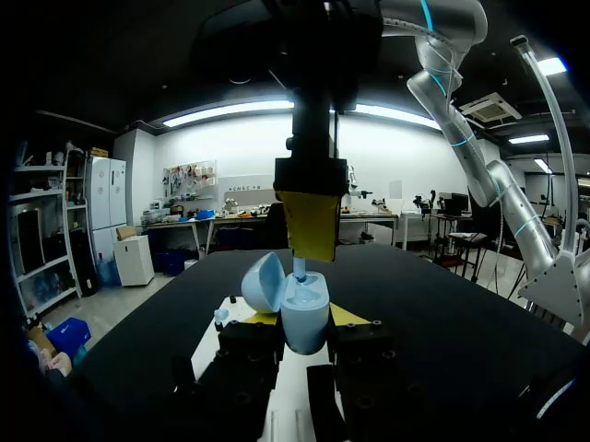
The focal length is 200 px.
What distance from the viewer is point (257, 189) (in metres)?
2.961

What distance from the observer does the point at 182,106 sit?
88.35 inches

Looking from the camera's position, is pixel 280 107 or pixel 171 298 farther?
pixel 280 107

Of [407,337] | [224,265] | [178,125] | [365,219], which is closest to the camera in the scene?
[407,337]

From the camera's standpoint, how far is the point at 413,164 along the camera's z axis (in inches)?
120.12

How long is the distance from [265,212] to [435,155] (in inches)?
134.36

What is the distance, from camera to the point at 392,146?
2998 mm

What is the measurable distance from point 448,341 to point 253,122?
138.90 inches

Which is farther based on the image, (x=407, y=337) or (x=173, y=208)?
(x=173, y=208)

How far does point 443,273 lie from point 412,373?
1.122 feet

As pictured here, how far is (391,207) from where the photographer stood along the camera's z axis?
265.1 cm

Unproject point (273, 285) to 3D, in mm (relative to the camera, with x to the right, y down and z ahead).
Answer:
(-19, 29, 102)

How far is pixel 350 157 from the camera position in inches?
116.77

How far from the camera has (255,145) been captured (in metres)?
2.896

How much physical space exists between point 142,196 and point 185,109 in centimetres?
171.3

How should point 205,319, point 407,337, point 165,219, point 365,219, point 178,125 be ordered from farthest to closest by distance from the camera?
1. point 178,125
2. point 165,219
3. point 365,219
4. point 205,319
5. point 407,337

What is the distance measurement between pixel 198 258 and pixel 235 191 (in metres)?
1.186

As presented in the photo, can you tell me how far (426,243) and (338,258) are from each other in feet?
11.273

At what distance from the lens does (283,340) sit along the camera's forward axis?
0.093 metres

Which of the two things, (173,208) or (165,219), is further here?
(173,208)

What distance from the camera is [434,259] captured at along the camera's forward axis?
2413 mm

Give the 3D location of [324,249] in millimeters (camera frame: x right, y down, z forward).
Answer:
(7, 8, 86)

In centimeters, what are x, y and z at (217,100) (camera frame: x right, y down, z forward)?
(-147.4, -211.8, 235.7)
